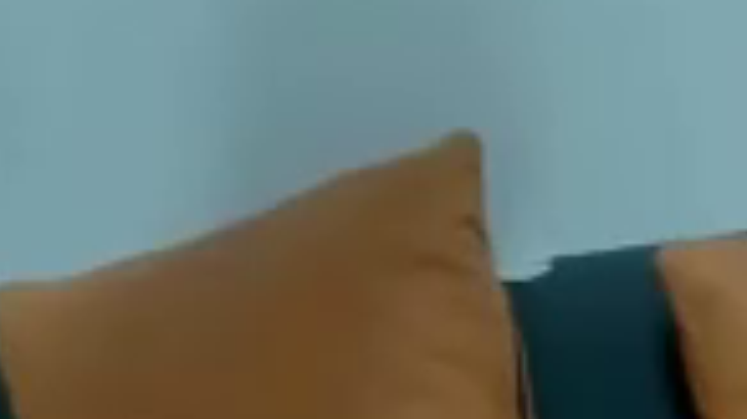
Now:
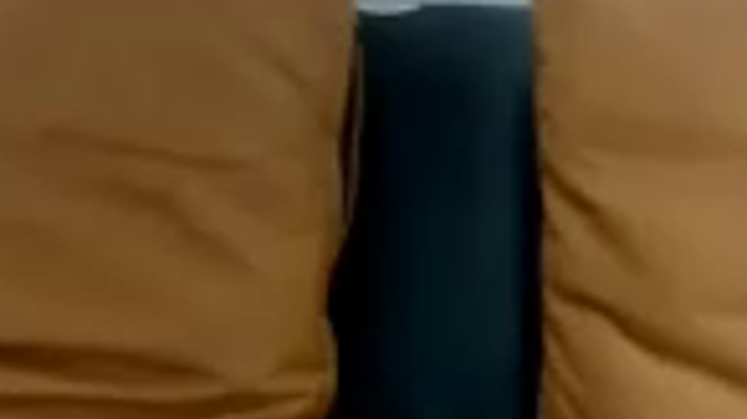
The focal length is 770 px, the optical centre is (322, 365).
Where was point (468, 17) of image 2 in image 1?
[596, 270]
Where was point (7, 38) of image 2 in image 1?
[216, 374]
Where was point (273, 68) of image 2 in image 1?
[454, 368]
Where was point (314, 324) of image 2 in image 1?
out of view
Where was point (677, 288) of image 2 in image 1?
out of view
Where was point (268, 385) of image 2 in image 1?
out of view
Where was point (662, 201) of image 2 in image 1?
out of view
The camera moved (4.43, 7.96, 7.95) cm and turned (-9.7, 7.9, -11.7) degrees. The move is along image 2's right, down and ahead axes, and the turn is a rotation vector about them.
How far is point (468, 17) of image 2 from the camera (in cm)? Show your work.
Same point in image 1: (596, 270)
Lens distortion: too large to triangulate
Depth by eye ≈ 40.7 cm
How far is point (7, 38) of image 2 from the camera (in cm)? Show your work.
Same point in image 1: (216, 374)
Lens distortion: too large to triangulate
Depth by eye ≈ 36.9 cm
